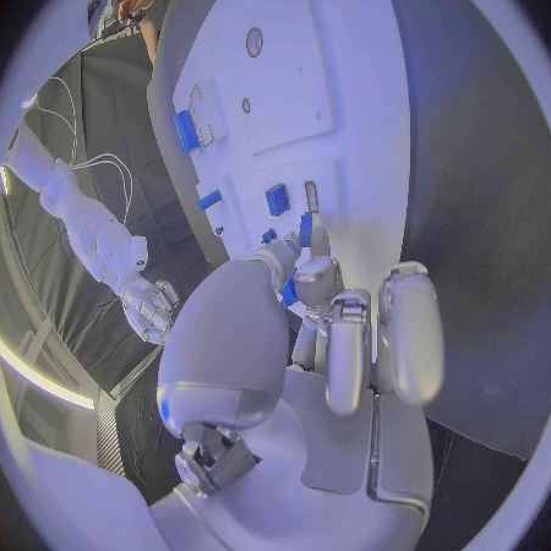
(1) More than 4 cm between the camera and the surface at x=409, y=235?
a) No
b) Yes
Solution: b
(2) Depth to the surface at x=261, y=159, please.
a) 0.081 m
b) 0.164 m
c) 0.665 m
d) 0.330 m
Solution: b
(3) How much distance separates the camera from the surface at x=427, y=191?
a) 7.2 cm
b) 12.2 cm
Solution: a
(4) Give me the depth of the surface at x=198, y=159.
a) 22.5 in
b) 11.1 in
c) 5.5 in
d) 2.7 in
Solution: b
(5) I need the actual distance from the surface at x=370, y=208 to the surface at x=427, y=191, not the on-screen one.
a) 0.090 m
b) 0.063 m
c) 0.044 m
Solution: c
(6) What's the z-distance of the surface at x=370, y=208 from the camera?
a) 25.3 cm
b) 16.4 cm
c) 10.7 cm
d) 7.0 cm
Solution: c
